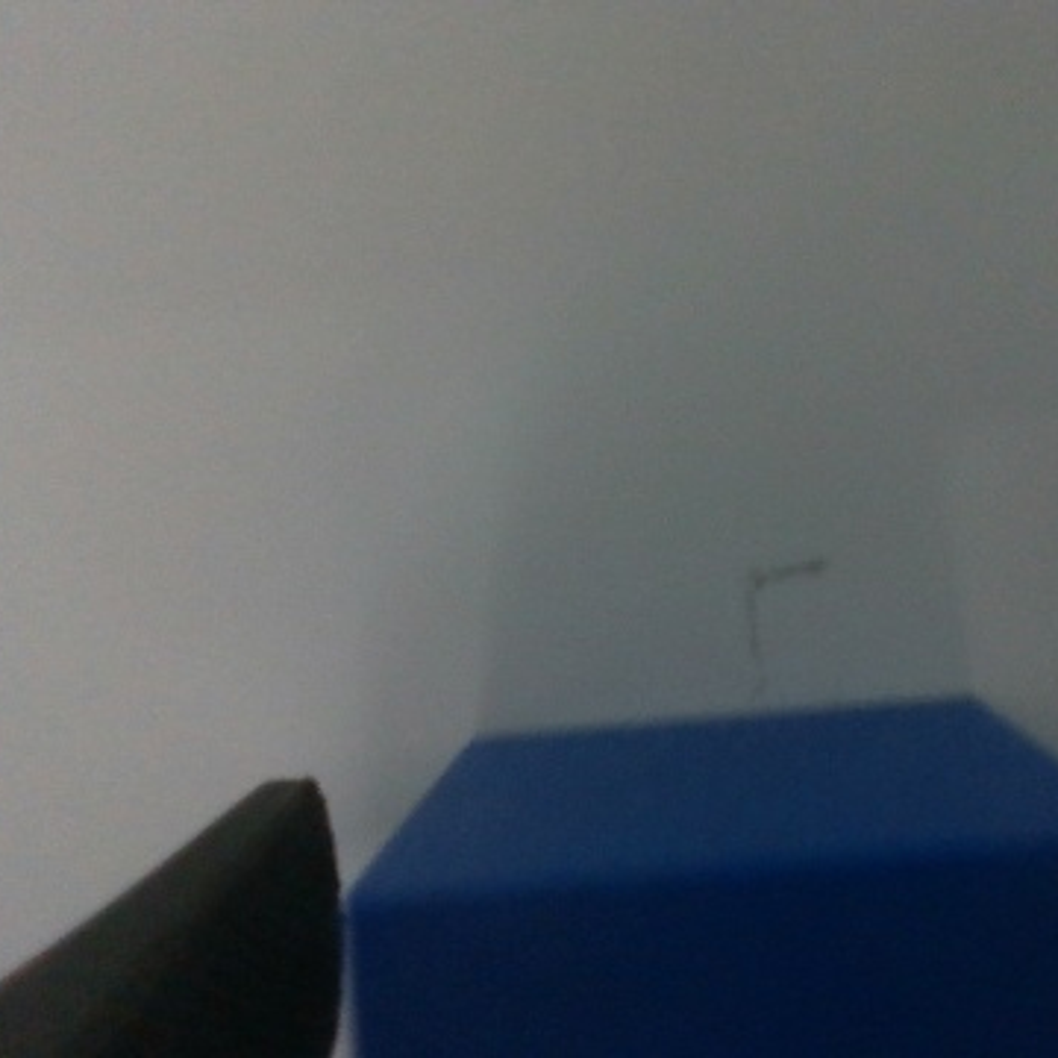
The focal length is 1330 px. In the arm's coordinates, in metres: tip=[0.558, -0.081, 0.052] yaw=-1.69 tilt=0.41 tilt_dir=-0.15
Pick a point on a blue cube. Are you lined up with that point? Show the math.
Blue cube: at (753, 880)
Where the gripper would land: (764, 855)
Gap right in the picture ≈ -0.001 m
Gap up in the picture ≈ 0.002 m
Picture right, in the arm's axes = (cos(yaw), sin(yaw)) = (cos(-1.69), sin(-1.69)) = (-0.119, -0.993)
Picture up, in the arm's axes = (-sin(yaw), cos(yaw)) = (0.993, -0.119)
Move = gap right × picture right + gap up × picture up = -0.001 × (-0.119, -0.993) + 0.002 × (0.993, -0.119) = (0.002, 0.001) m
Goal = tip + move = (0.558, -0.081) + (0.002, 0.001) = (0.560, -0.080) m
Length of the move = √(0.002² + 0.001²) = 0.002 m
Lined up (within 0.02 m)? 0.002 < 0.02, so yes
